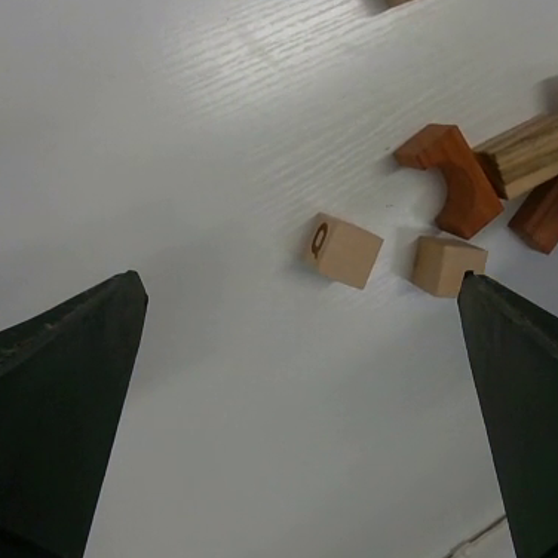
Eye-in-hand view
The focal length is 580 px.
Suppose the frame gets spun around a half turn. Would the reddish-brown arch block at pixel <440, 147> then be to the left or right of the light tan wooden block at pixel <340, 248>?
Left
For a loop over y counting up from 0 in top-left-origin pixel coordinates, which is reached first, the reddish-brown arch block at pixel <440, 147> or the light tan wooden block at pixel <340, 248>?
The reddish-brown arch block
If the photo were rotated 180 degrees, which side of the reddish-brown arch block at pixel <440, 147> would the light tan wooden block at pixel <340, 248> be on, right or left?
Right
